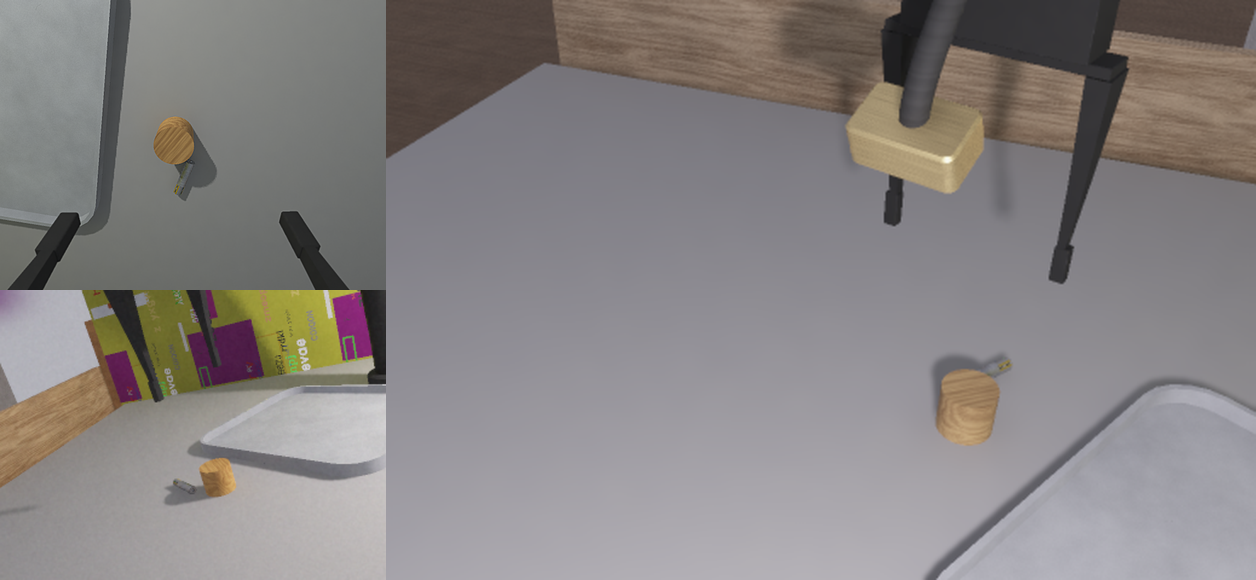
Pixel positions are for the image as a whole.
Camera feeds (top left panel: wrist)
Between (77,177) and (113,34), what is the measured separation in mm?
160

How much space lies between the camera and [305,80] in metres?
0.225

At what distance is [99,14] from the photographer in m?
0.197

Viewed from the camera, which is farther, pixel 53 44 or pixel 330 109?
pixel 330 109

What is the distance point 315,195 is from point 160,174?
0.629ft

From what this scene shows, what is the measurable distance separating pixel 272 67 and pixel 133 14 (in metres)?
0.137

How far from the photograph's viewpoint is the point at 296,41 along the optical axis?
21.1cm

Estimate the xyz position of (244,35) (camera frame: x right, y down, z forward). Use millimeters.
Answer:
(47, -99, 208)

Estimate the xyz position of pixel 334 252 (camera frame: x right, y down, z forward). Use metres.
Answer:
(0.198, 0.150, 0.321)

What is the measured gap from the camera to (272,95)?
9.07 inches

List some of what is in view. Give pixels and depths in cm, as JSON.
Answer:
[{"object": "battery", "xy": [184, 177], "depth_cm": 25.6}, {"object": "cylinder", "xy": [174, 140], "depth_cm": 21.3}]

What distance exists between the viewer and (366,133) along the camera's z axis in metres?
0.249

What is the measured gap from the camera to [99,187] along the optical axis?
0.266 metres

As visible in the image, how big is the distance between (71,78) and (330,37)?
24.4cm

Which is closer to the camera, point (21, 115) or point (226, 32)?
point (226, 32)

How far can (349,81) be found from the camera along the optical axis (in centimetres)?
22.6

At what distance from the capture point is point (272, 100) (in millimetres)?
233

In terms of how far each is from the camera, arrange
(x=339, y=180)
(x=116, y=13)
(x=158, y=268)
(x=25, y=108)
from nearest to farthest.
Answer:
(x=116, y=13) → (x=25, y=108) → (x=339, y=180) → (x=158, y=268)
